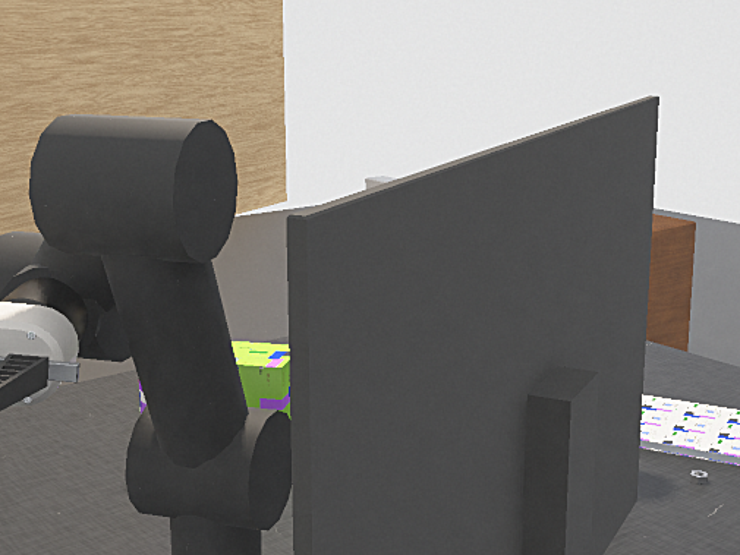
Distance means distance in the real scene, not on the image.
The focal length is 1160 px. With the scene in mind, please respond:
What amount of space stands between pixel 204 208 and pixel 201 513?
0.253 m

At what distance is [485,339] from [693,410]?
2.867 ft

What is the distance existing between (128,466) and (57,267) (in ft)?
0.546

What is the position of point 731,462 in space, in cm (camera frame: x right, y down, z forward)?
(39.1, 20.0, 123.9)

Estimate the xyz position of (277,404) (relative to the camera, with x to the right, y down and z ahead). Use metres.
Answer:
(-0.105, 0.146, 1.341)

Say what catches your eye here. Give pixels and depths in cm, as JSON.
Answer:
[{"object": "book", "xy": [712, 432], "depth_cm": 130.1}]

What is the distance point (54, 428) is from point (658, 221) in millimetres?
1753

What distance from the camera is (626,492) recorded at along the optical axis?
895 millimetres

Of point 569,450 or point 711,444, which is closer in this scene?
point 569,450

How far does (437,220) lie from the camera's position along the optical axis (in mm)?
500

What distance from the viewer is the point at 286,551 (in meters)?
1.060

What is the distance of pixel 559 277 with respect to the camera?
2.203ft

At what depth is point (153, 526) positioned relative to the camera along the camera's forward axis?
1.113 metres

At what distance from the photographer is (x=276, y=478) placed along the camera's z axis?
2.944ft

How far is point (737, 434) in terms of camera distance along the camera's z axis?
129.5 cm

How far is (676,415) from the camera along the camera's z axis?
1.356m
